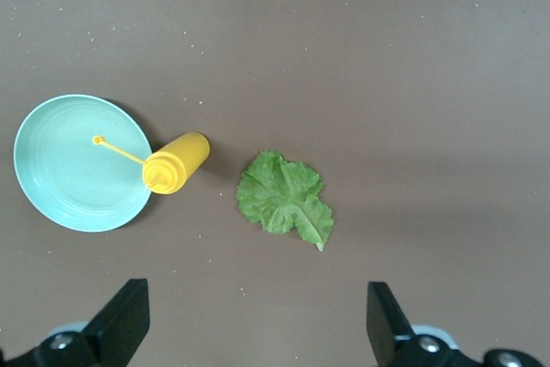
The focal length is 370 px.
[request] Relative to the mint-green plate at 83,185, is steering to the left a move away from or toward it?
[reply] Toward.
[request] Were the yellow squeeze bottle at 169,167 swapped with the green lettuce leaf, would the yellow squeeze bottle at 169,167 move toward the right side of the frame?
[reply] Yes.
